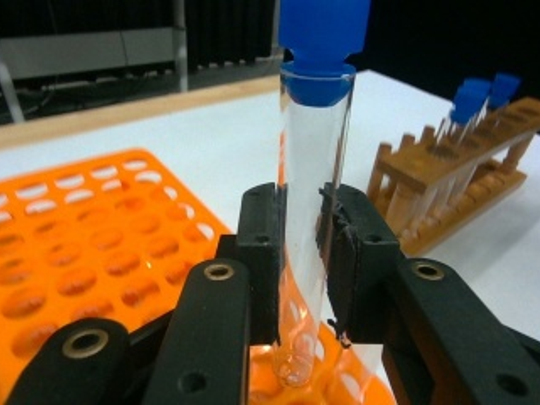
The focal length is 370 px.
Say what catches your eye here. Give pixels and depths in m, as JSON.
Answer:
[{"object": "orange rack", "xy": [78, 245], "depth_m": 0.195}, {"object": "blue cap", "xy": [321, 85], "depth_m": 0.059}]

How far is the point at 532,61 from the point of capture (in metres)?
0.865

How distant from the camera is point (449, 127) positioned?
24.2 centimetres

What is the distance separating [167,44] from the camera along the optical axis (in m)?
1.757

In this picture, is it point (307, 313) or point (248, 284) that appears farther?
point (307, 313)

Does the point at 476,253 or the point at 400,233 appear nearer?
the point at 400,233

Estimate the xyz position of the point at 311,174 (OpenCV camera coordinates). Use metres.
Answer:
(0.008, -0.005, 0.067)

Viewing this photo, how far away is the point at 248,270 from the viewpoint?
0.231ft

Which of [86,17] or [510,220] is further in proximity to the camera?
[86,17]

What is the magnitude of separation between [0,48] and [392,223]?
165.3cm

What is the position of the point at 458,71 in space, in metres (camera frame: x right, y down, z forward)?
(0.525, -0.365, 1.023)

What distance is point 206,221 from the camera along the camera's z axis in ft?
0.723

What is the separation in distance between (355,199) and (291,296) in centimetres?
2.7

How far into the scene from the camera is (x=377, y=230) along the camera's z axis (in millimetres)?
75

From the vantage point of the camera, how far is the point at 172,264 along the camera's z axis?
19.1 centimetres

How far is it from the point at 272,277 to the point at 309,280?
0.012m

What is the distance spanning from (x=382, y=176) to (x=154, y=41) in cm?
172.1

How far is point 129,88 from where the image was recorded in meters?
2.051
